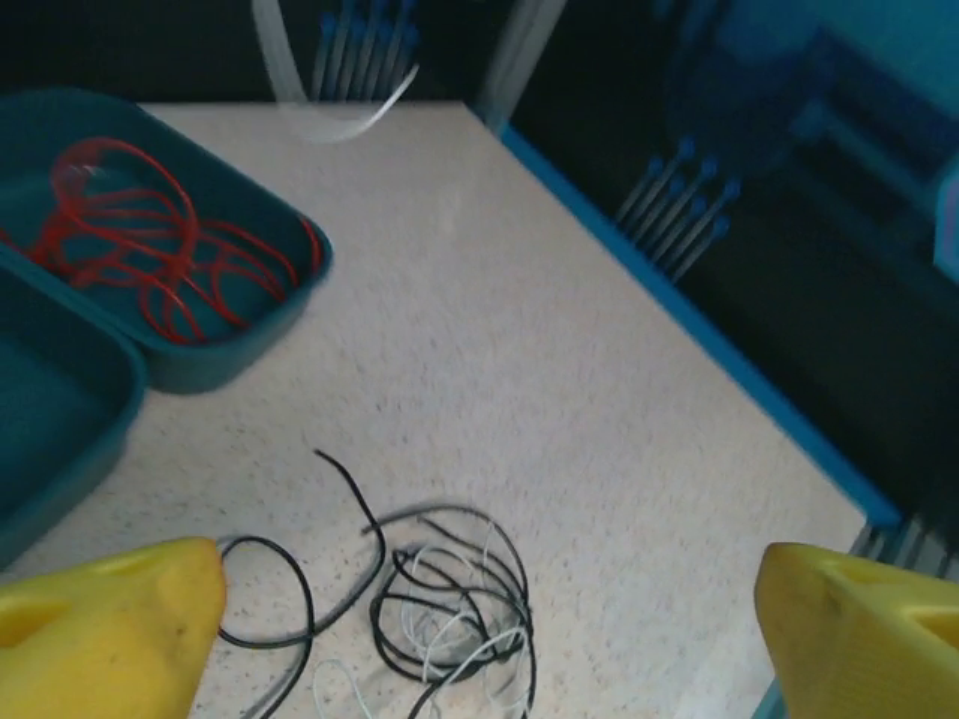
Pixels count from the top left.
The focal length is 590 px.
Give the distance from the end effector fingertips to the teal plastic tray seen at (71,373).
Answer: 349 millimetres
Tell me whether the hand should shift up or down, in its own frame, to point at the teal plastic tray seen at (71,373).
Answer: down
